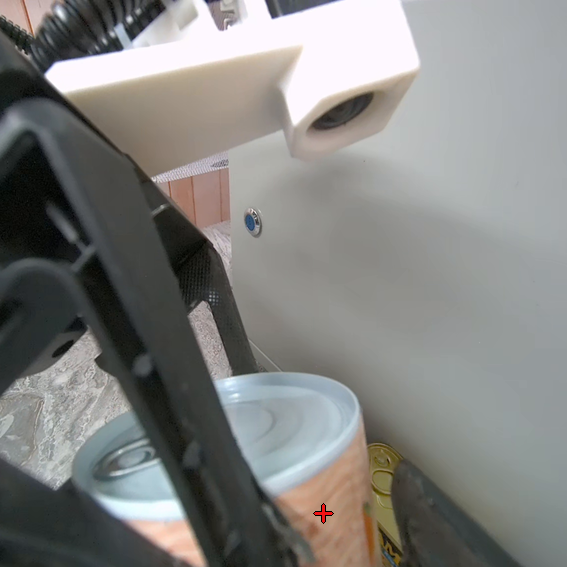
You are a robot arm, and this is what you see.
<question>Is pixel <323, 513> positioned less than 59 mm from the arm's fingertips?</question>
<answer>Yep.</answer>
